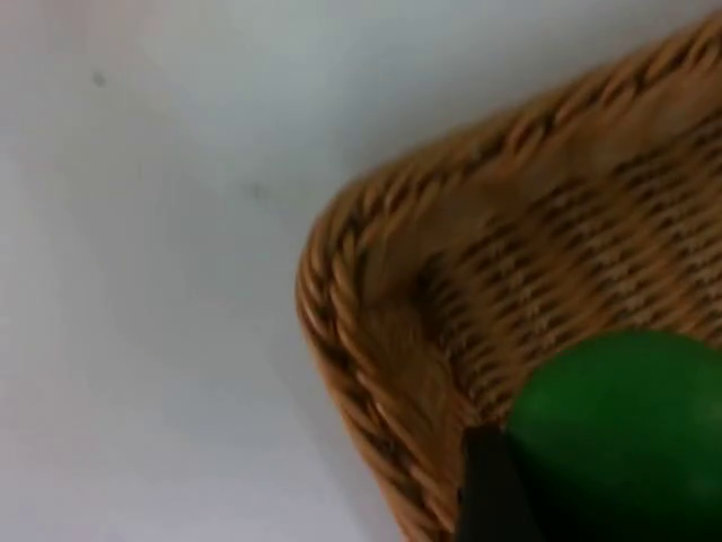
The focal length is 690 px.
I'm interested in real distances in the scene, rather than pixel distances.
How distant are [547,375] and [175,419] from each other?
153 mm

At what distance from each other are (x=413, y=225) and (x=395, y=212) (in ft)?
0.06

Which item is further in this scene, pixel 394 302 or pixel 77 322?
pixel 77 322

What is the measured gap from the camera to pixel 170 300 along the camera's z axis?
0.756 ft

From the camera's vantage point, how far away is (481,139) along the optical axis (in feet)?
0.54

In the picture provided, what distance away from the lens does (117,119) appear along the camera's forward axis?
0.23 meters

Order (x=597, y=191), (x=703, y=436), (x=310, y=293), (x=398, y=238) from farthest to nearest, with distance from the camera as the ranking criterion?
(x=597, y=191)
(x=398, y=238)
(x=310, y=293)
(x=703, y=436)

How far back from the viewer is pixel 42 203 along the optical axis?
0.23 m

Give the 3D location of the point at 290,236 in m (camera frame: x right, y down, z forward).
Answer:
(-0.025, -0.016, 0.230)

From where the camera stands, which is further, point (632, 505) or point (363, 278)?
point (363, 278)

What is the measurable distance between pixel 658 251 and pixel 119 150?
0.578ft

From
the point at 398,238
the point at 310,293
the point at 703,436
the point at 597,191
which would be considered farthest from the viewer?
the point at 597,191

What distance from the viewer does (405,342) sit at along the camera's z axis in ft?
0.68

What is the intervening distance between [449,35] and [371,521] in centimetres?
16.4

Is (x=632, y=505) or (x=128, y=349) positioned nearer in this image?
(x=632, y=505)

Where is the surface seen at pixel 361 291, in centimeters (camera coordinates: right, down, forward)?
(-0.1, 0.2, 17.4)

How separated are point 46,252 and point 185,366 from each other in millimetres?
58

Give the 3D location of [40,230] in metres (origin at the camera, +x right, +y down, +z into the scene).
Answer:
(-0.106, -0.017, 0.229)

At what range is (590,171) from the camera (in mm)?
217

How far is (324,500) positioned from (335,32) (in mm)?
156

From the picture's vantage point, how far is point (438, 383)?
0.21m

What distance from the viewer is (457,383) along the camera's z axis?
217 mm

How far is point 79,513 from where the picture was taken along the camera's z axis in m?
0.23
